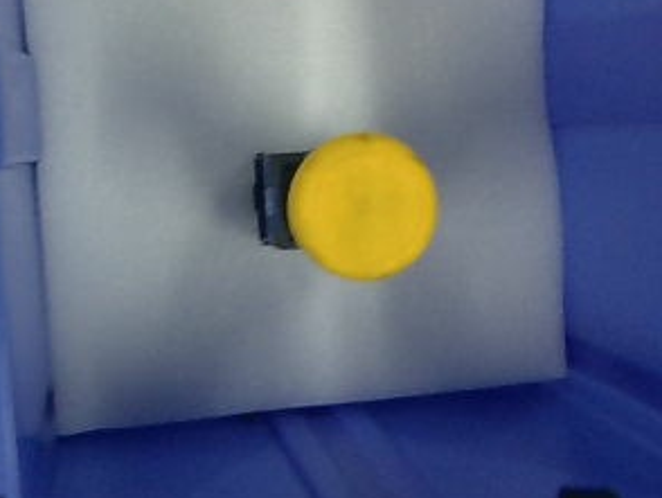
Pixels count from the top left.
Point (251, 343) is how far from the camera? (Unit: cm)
35.3
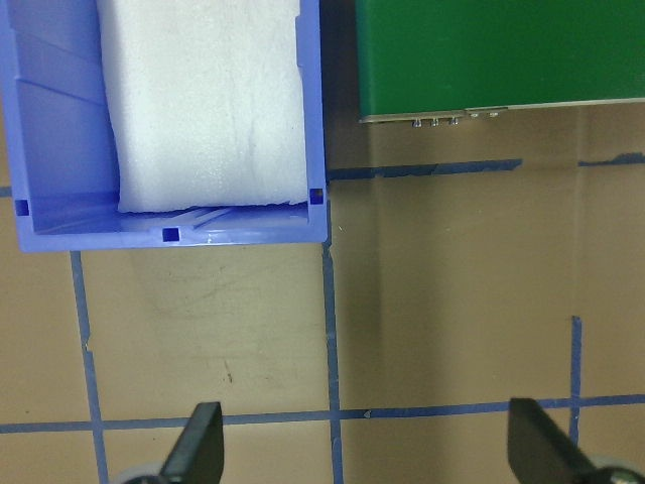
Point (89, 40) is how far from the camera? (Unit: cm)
37.4
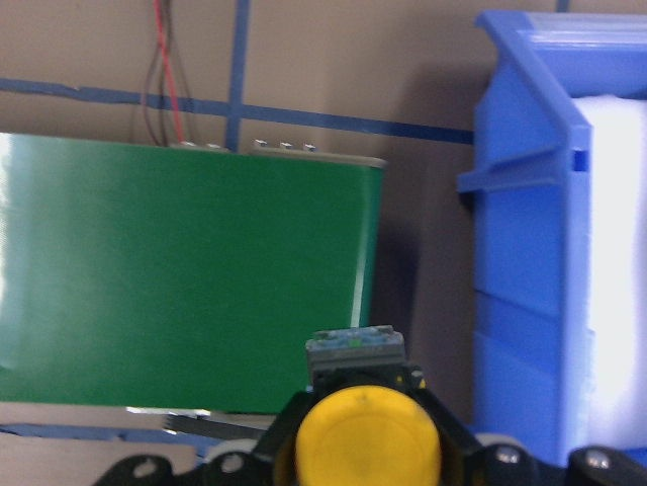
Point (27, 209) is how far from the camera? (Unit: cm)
25.5
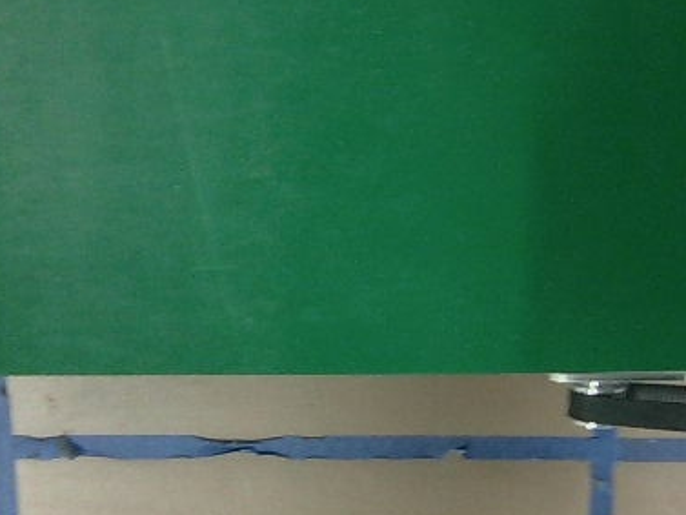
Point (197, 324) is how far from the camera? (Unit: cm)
25.5
